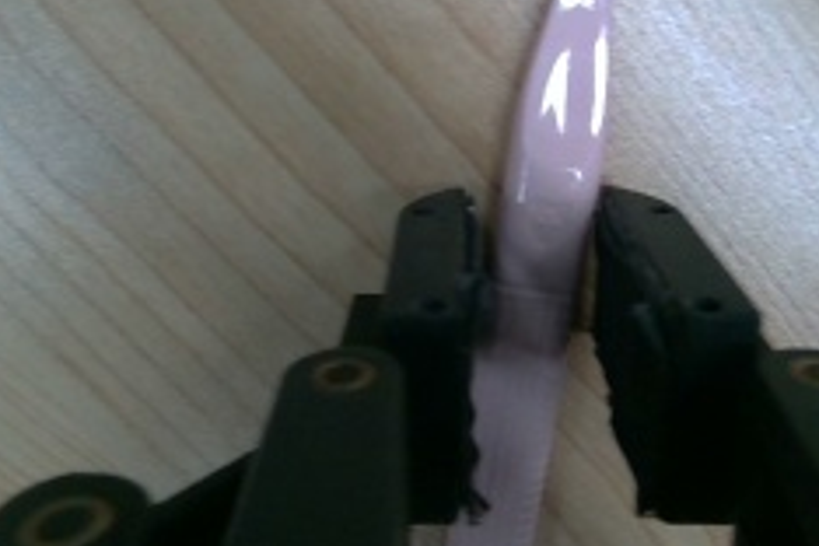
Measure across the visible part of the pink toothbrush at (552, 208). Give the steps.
Physical size ≈ 1.0 cm
Opposite edges: (503, 201), (590, 214)
Size in pixels = √((590 − 503)² + (214 − 201)²) = 88 px
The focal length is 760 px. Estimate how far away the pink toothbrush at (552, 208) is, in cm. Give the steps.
Distance = focal length × physical size ÷ size in pixels = 760 × 1.0 ÷ 88 = 8.6 cm
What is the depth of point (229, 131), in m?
0.106
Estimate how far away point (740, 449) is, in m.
0.072
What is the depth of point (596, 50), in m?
0.103
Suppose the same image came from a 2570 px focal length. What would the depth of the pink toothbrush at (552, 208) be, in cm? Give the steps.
Distance = focal length × physical size ÷ size in pixels = 2570 × 1.0 ÷ 88 = 29.2 cm
